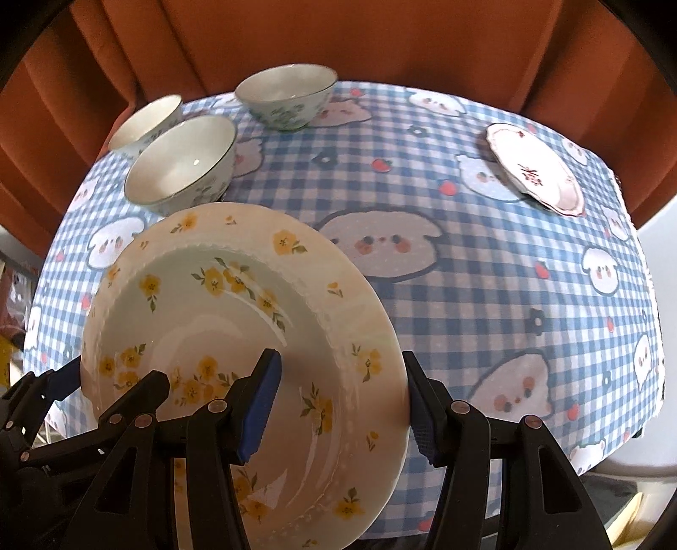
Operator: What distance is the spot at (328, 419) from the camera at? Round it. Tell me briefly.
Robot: Its depth is about 10 cm.
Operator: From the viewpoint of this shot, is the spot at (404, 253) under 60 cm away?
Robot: Yes
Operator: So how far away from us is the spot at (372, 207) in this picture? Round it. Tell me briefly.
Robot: The depth is 25 cm.
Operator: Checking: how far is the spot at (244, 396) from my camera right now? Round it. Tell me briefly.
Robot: The depth is 8 cm.
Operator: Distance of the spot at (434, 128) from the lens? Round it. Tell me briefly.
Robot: Its depth is about 30 cm.
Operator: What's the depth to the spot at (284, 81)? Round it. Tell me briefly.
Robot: 27 cm, roughly.
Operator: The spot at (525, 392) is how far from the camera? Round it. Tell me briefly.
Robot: The depth is 18 cm.
